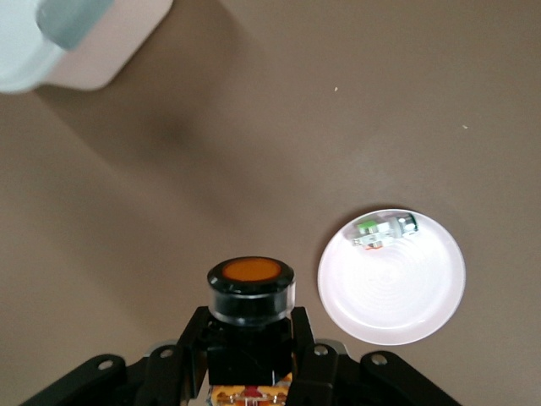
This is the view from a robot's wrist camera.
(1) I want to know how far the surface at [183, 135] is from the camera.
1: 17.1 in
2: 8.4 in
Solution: 1
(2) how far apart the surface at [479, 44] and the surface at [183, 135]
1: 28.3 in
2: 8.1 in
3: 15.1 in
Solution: 3
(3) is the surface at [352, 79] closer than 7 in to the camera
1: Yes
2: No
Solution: 2
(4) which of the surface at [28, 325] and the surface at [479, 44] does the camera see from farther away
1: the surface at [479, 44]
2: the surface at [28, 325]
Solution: 2
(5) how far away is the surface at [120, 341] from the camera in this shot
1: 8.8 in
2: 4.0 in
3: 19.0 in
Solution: 3
